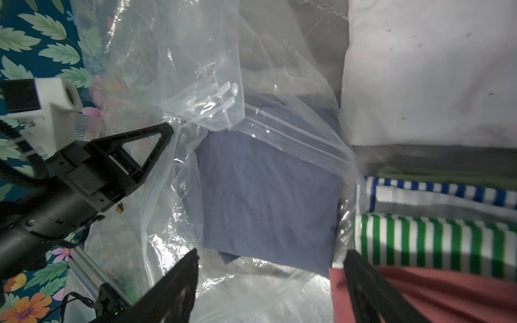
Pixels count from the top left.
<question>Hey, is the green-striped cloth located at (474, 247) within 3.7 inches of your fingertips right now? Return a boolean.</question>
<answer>False</answer>
